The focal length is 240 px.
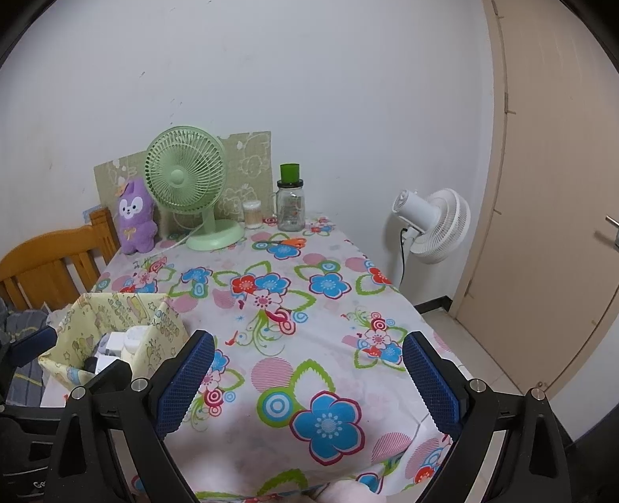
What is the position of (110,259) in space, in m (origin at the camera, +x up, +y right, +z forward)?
(-0.016, -0.672, 0.621)

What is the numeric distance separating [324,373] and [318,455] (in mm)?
116

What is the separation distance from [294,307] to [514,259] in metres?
1.11

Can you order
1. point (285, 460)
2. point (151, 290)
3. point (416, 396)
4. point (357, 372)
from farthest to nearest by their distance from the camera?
point (151, 290)
point (357, 372)
point (416, 396)
point (285, 460)

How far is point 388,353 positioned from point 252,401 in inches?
7.91

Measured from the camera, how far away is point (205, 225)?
62.7 cm

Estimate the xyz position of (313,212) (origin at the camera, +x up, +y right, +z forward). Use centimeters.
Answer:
(13.4, 1.2, 83.2)

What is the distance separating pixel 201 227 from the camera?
666mm

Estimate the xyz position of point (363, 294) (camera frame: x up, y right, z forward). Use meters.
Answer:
(-0.079, 0.100, 0.445)

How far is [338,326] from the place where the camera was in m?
0.37

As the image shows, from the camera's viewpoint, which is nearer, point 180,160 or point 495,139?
point 180,160

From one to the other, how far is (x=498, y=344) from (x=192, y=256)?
148.9 cm

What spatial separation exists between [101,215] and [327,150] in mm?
767

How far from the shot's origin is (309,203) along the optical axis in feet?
2.69

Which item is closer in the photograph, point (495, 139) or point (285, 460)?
point (285, 460)

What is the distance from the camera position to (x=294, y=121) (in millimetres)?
674

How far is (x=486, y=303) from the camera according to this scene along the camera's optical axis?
106.5 cm

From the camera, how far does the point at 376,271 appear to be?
513mm

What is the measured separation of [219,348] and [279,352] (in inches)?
3.65

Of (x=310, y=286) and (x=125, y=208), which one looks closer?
(x=310, y=286)

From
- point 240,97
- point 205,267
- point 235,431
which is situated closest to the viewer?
point 235,431

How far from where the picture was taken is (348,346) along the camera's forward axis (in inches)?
13.20

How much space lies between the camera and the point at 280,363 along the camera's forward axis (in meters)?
0.31
